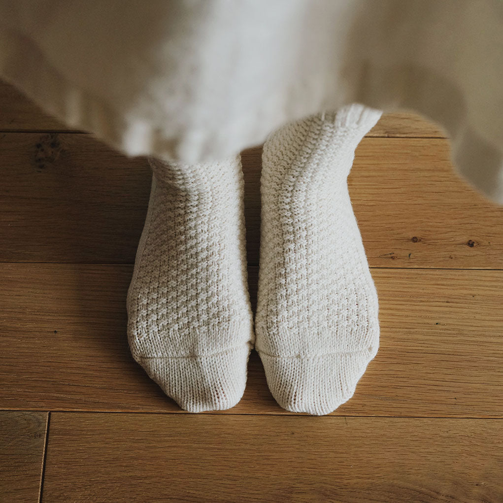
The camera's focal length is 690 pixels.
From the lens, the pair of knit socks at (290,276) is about 21 inches away.
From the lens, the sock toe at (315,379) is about 21 inches away.
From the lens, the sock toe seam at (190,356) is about 21 inches away.
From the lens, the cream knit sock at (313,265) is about 21 inches away.
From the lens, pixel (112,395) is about 22 inches away.
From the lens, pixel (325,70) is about 13 inches away.
